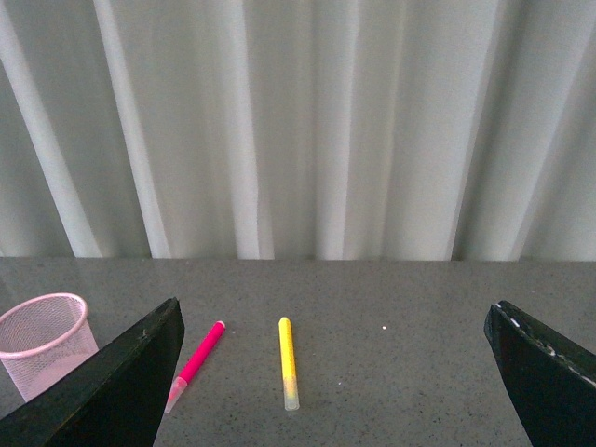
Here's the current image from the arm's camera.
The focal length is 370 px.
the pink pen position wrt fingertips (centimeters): left 14, then down 29, then forward 20
